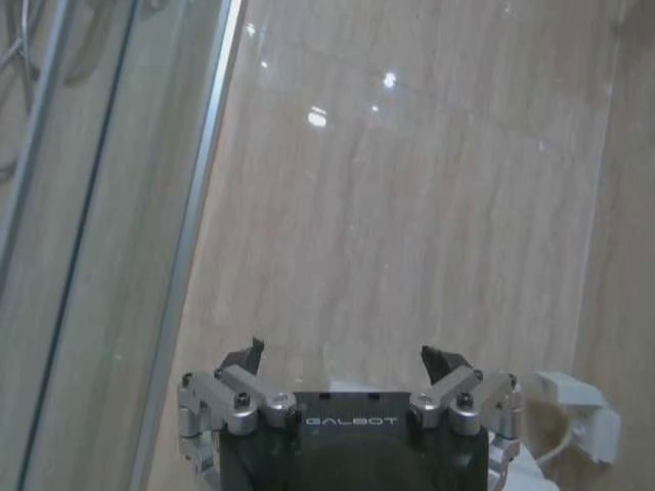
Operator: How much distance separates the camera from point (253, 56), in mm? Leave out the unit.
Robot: 817
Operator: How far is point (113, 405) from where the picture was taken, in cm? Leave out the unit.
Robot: 62.2
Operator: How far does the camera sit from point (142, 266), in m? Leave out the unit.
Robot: 0.634
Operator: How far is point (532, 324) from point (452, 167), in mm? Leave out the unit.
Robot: 358
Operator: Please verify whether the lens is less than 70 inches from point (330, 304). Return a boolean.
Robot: true
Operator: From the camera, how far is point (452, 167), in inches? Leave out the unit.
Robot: 32.6
